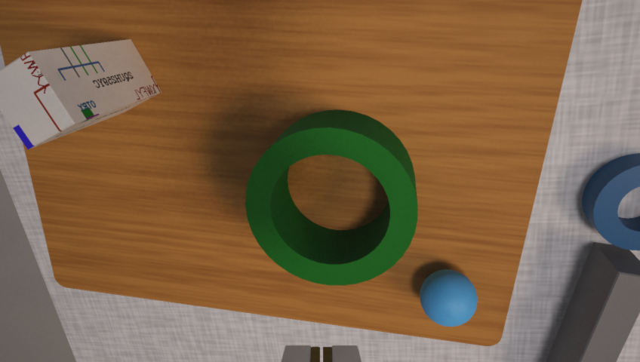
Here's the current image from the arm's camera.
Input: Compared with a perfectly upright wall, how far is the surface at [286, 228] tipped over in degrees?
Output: 0
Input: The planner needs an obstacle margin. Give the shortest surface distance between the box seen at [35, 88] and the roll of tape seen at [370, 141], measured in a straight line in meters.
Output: 0.089
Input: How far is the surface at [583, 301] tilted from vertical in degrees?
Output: 0
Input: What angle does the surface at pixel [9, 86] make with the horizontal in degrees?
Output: 0
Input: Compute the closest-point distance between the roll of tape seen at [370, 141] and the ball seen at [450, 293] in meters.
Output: 0.038
